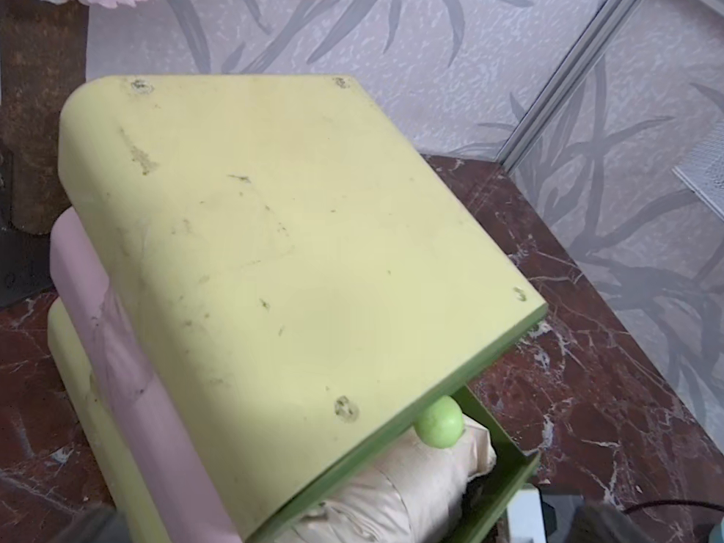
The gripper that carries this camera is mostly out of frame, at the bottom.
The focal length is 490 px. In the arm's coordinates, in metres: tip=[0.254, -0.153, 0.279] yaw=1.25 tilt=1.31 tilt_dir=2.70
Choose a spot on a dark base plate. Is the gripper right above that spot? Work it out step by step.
Dark base plate: at (1, 255)
Where the gripper would land: below the image
Offset right in the image ≈ -0.187 m
Offset up in the image ≈ 0.254 m
Image right, in the arm's axes = (cos(yaw), sin(yaw)) = (cos(1.25), sin(1.25)) = (0.315, 0.949)
Image up, in the arm's axes = (-sin(yaw), cos(yaw)) = (-0.949, 0.315)
Move = offset right · image right + offset up · image up = -0.187 · (0.315, 0.949) + 0.254 · (-0.949, 0.315) = (-0.300, -0.097) m
New position = tip + move = (0.254, -0.153) + (-0.300, -0.097) = (-0.046, -0.250) m
Length of the move = √((-0.300)² + (-0.097)²) = 0.315 m
Lined up (within 0.02 m)? 0.315 ≥ 0.02, so no
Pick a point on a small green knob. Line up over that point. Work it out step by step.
Small green knob: at (441, 429)
Where the gripper would land: below the image
Offset right in the image ≈ 0.089 m
Offset up in the image ≈ 0.082 m
Image right, in the arm's axes = (cos(yaw), sin(yaw)) = (cos(1.25), sin(1.25)) = (0.315, 0.949)
Image up, in the arm's axes = (-sin(yaw), cos(yaw)) = (-0.949, 0.315)
Move = offset right · image right + offset up · image up = 0.089 · (0.315, 0.949) + 0.082 · (-0.949, 0.315) = (-0.050, 0.110) m
New position = tip + move = (0.254, -0.153) + (-0.050, 0.110) = (0.204, -0.043) m
Length of the move = √((-0.050)² + 0.110²) = 0.121 m
Already lined up (within 0.02 m)? 0.121 ≥ 0.02, so no
